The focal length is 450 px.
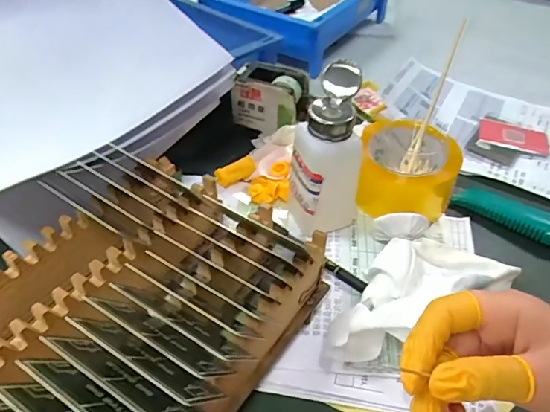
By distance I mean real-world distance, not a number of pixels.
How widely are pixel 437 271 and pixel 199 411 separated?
0.754ft

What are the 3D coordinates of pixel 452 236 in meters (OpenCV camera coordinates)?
(0.177, 0.031, 0.436)

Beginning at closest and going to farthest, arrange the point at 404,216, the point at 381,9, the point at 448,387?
the point at 448,387 → the point at 404,216 → the point at 381,9

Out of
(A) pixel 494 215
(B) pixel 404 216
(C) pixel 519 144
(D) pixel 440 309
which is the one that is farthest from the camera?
(C) pixel 519 144

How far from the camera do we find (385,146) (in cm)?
47.2

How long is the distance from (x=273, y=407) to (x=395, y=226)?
0.18 metres

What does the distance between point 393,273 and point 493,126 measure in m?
0.30

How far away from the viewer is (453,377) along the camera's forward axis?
20.7cm

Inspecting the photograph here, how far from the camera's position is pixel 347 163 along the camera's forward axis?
0.40m

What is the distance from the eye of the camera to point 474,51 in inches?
25.83

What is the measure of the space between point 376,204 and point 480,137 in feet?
0.62

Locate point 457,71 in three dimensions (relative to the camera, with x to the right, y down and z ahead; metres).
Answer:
(0.291, -0.214, 0.699)

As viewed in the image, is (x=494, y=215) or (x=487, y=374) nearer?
(x=487, y=374)

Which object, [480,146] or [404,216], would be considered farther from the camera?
[480,146]

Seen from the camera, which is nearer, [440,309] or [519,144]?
[440,309]

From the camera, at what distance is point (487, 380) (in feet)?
0.68

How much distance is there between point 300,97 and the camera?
0.50 metres

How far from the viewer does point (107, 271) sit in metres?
0.32

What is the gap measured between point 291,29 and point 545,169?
14.22 inches

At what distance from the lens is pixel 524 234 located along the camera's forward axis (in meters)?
0.43

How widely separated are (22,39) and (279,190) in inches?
10.54

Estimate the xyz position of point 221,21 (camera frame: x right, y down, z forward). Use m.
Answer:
(-0.070, -0.245, 0.607)

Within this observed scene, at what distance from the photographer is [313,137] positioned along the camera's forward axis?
375 mm
